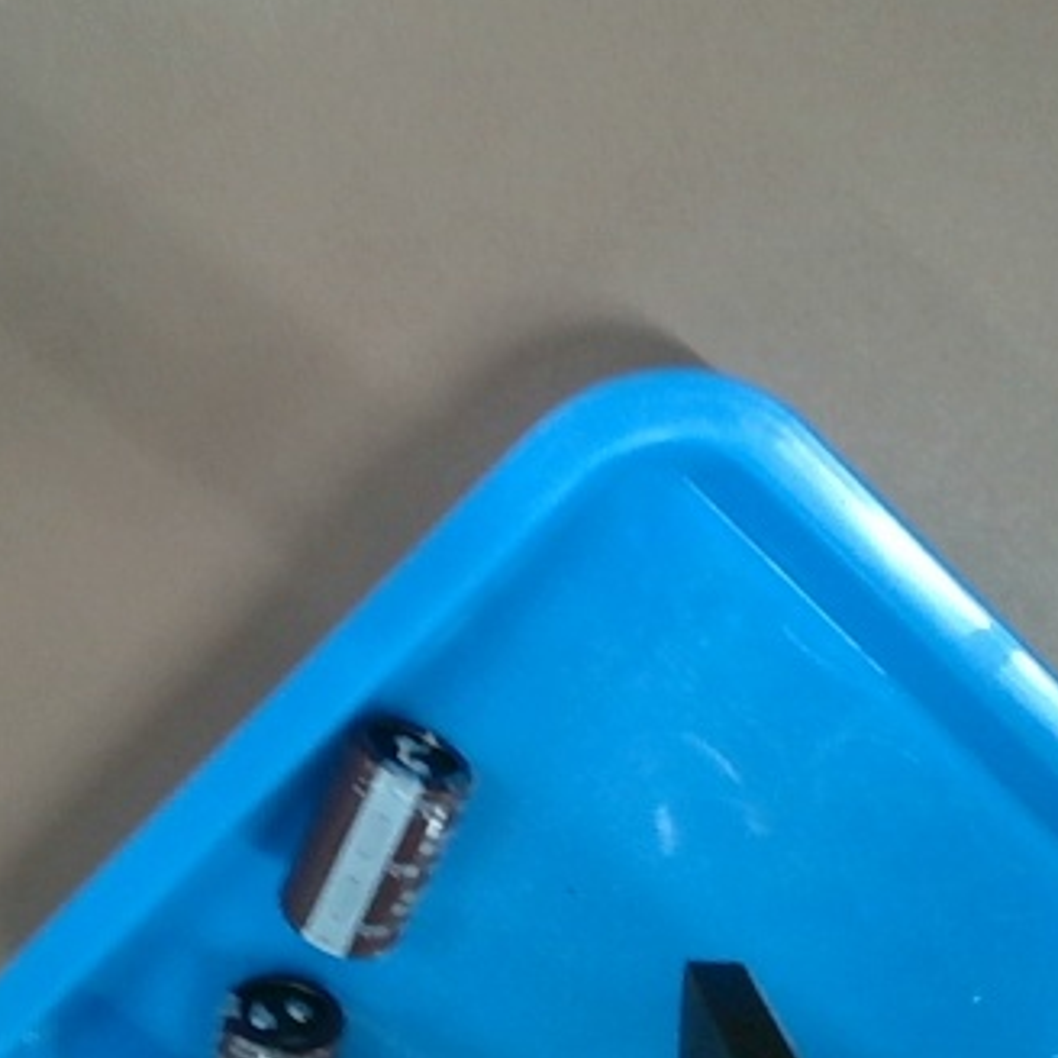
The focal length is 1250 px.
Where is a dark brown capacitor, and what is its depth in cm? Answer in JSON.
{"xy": [398, 798], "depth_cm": 26.1}
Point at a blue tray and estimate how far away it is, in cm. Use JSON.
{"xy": [762, 749], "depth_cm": 28.5}
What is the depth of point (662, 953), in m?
0.301
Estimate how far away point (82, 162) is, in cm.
26.1
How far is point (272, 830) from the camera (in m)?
0.296
